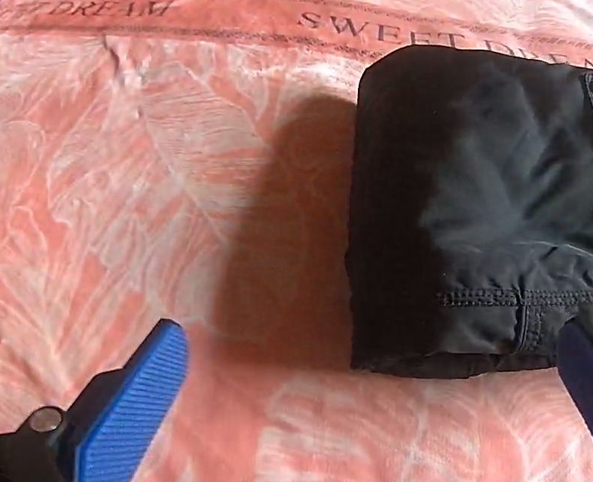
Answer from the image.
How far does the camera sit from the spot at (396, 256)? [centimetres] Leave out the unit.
21.2
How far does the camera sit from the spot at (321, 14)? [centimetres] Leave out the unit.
48.6
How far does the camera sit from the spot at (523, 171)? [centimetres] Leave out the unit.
23.7
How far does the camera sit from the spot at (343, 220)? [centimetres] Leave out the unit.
31.1
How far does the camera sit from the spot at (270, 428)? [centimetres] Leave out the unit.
23.6
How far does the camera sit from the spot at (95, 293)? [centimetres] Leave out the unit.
28.5
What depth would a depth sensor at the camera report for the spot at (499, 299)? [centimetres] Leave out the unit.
18.7
